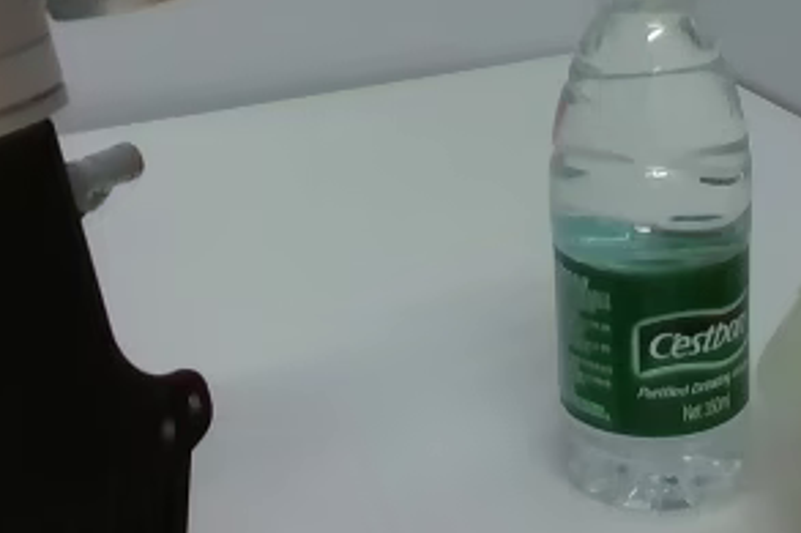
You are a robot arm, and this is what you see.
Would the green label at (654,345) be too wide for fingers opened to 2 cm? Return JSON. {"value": true}
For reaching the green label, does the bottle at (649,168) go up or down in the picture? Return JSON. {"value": "down"}
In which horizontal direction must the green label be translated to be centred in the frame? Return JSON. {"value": "left"}
